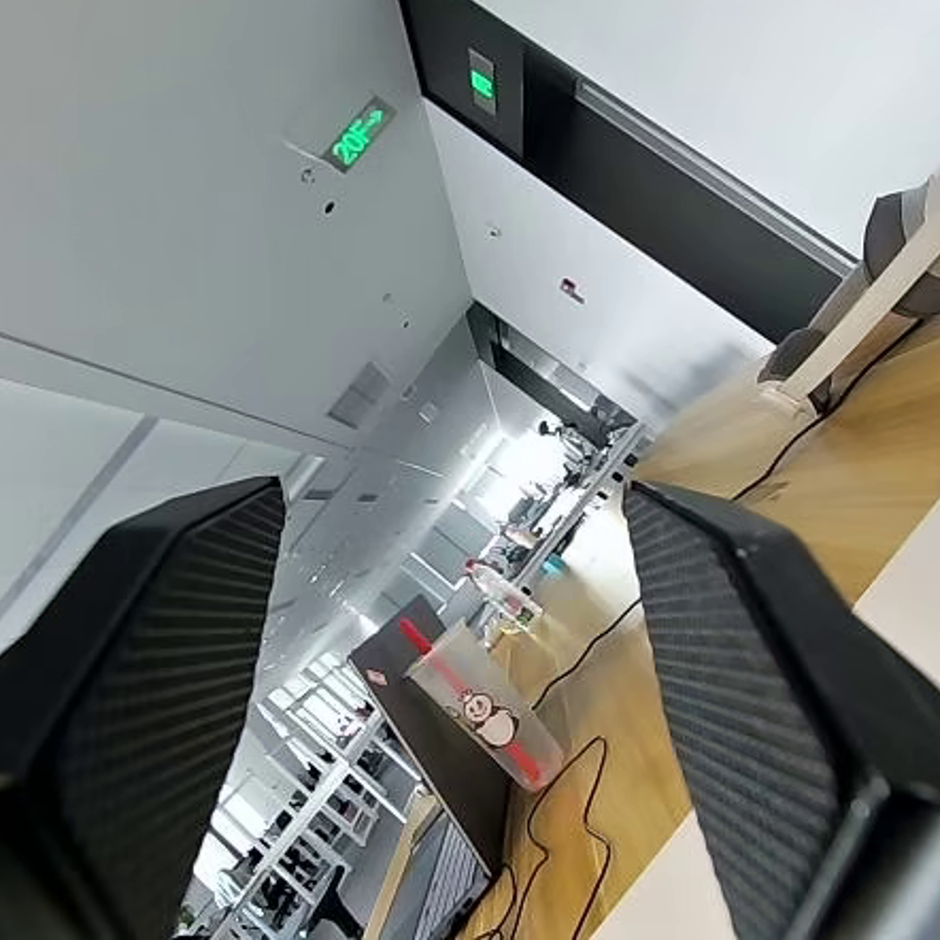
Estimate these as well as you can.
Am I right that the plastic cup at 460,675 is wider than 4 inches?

No

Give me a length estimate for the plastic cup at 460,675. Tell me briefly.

6.9 inches end to end.

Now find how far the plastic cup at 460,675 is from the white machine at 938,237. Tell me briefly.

Looks like 23.2 inches.

